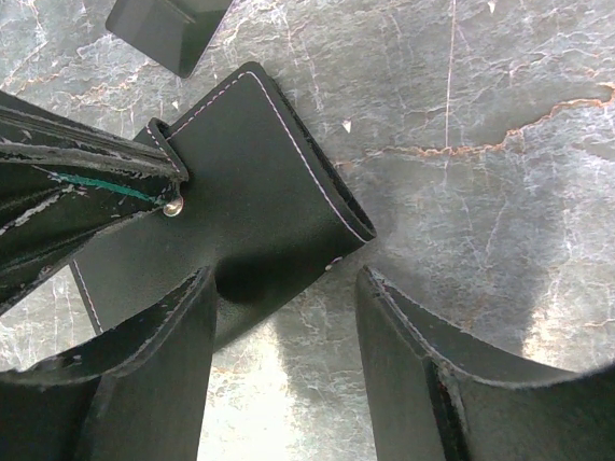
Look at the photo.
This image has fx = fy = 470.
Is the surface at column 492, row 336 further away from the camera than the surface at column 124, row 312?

no

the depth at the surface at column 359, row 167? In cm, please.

15.7 centimeters

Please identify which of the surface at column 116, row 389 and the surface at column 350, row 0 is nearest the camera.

the surface at column 116, row 389

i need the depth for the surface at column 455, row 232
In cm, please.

14.6 centimeters

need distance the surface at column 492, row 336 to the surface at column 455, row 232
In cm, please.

3.3 centimeters

